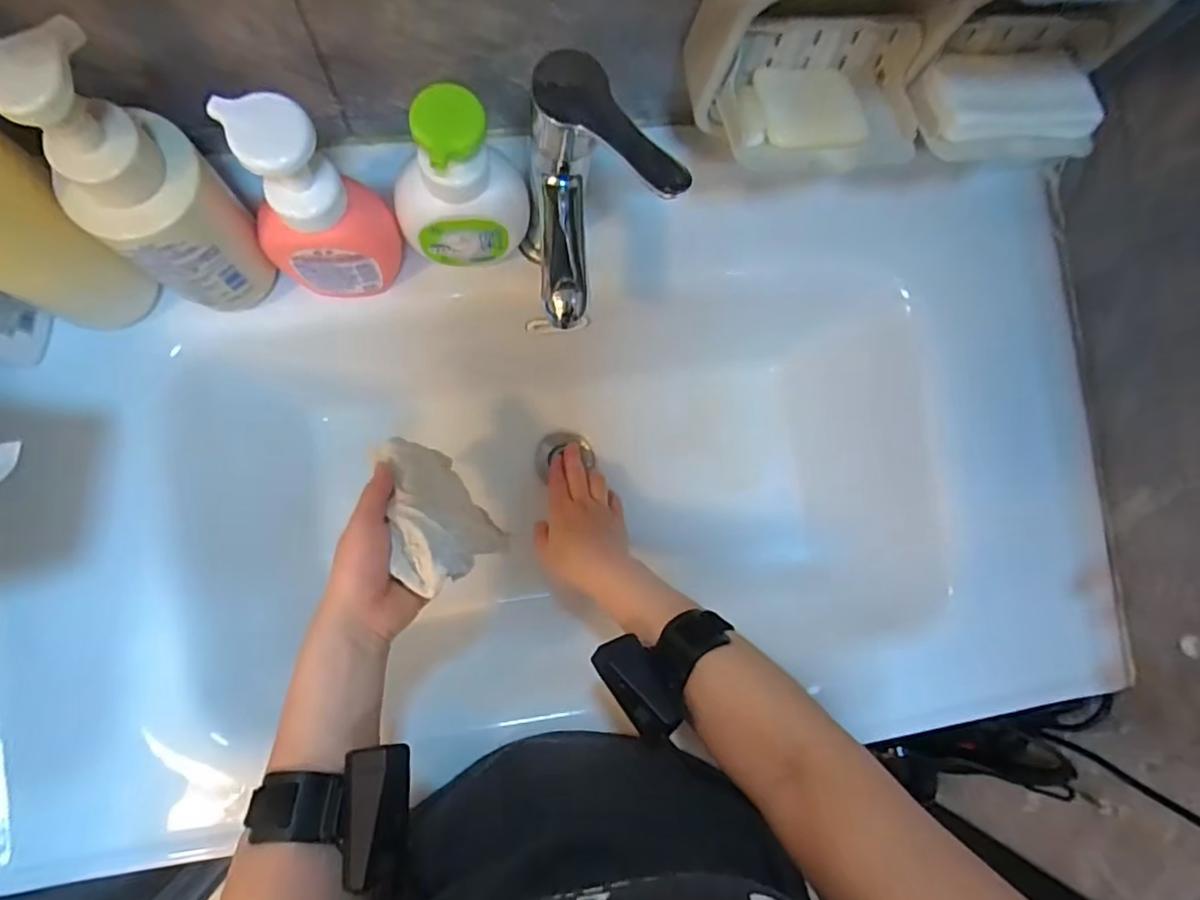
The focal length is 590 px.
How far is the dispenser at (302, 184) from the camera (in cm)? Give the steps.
Edges: (210, 97), (383, 291)
Physical size ≈ 16.8 cm
Size in the image = √((383 - 210)² + (291 - 97)²) = 260 px
Distance from the camera = focal length · physical size / size in the image = 590 · 16.8 / 260 = 38.1 cm
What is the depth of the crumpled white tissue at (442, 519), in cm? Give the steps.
Edges: (380, 448), (469, 571)
Physical size ≈ 12.6 cm
Size in the image = √((469 - 380)² + (571 - 448)²) = 152 px
Distance from the camera = focal length · physical size / size in the image = 590 · 12.6 / 152 = 48.9 cm
